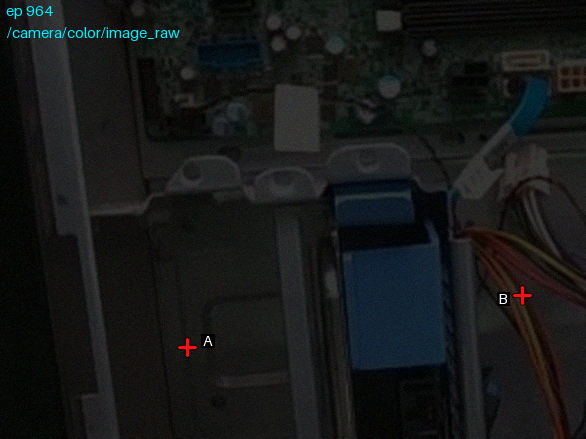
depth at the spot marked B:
273 millimeters.
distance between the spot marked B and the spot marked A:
144 millimeters.
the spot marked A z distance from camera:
353 millimeters.
